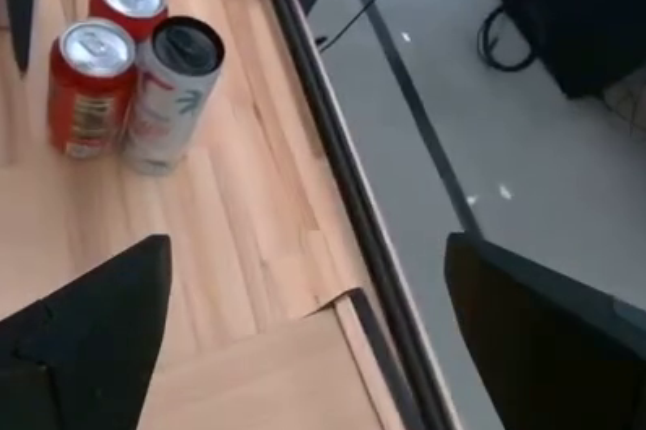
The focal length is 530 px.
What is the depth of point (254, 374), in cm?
29.6
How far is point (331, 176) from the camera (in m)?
0.569
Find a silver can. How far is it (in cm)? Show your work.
Location: (180, 52)
Edges: (139, 89), (206, 103)
Apparent size = √((206 - 139)² + (103 - 89)²) = 68 px
True size ≈ 5.0 cm
Distance = focal length × true size / apparent size = 530 × 5.0 / 68 = 39.0 cm
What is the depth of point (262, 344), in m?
0.306
